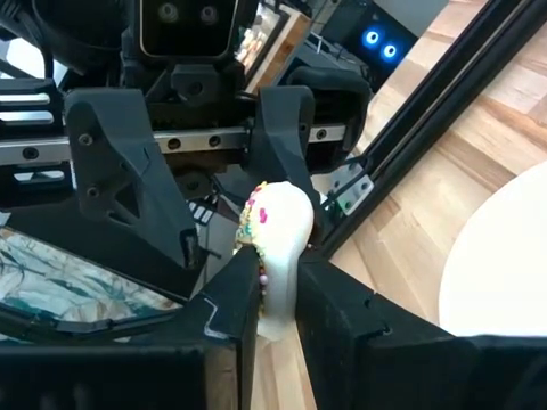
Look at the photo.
1. From the camera, how far is the surface at x=176, y=87? In cm, please. Tell me briefly.
The camera depth at the surface at x=176, y=87 is 17.0 cm.
2. Camera distance of the surface at x=84, y=166? In cm, please. Answer in a sentence.
The camera is separated from the surface at x=84, y=166 by 14.6 cm.
3. how far away is the surface at x=106, y=256 from the camera in this shot
In cm, please. Answer in a sentence.
Along the camera's viewing axis, the surface at x=106, y=256 is 304.2 cm out.
